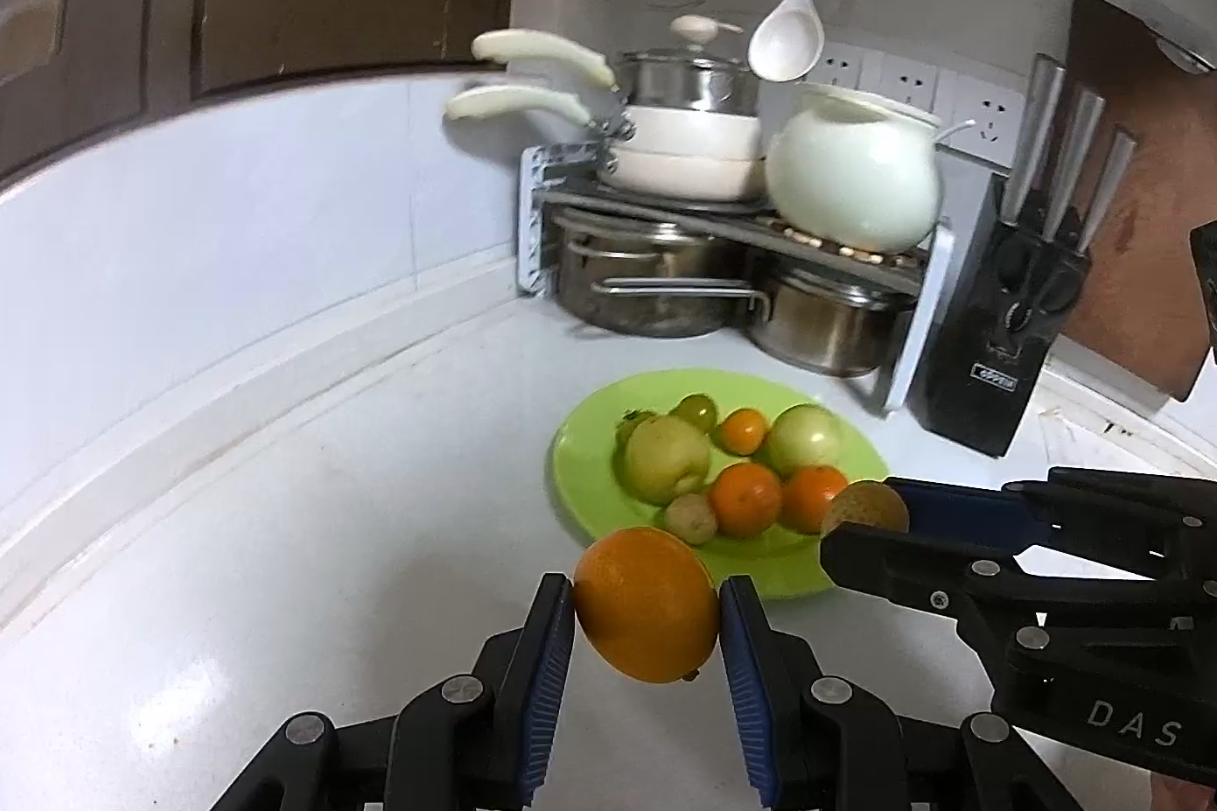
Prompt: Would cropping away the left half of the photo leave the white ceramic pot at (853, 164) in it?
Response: yes

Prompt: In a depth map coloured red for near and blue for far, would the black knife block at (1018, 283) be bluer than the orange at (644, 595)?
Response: yes

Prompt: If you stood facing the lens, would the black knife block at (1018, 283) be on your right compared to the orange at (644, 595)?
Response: no

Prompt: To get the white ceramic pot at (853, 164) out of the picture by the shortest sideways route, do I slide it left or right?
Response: right

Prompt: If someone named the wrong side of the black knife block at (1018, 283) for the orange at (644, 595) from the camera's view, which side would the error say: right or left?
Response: right

